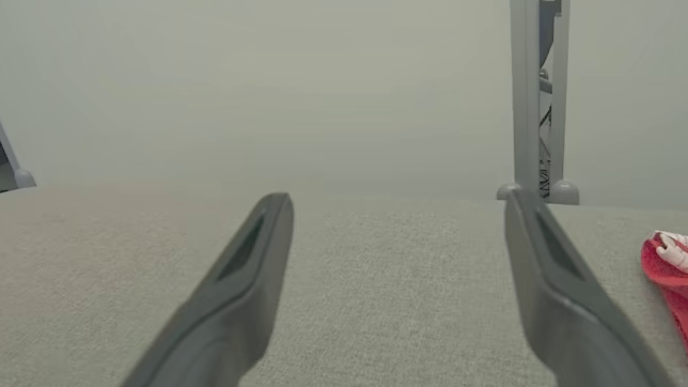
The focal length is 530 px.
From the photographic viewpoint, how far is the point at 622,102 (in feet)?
2.051

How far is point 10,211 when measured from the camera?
602mm

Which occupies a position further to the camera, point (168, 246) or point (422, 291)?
point (168, 246)

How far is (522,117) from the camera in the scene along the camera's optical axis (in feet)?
2.223

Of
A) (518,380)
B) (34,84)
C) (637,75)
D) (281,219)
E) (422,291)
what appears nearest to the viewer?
(281,219)

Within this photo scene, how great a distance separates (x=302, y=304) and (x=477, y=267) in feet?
0.382

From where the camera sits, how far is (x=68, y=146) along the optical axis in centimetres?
101.4

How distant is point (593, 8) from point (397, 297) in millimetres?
455

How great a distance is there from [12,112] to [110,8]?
0.349 metres

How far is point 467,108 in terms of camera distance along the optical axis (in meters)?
0.695

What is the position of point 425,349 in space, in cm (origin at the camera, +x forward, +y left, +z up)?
(30.0, -4.5, -8.3)

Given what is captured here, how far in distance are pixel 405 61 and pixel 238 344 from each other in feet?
2.124

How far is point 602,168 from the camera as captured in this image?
0.677 m

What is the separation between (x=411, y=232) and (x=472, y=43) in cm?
33.9

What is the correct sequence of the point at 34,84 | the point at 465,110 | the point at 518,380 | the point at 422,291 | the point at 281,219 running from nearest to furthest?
the point at 281,219 → the point at 518,380 → the point at 422,291 → the point at 465,110 → the point at 34,84

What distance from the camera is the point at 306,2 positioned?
70.5 centimetres

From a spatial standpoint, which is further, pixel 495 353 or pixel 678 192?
pixel 678 192

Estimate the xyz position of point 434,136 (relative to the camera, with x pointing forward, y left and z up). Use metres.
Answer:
(0.732, -0.127, 0.079)

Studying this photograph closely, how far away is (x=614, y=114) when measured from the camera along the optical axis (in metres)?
0.637

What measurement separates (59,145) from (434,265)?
889mm

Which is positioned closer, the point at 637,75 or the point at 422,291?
the point at 422,291

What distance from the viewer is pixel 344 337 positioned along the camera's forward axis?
1.046 feet

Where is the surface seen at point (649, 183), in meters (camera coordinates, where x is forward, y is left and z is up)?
(0.663, -0.396, 0.011)
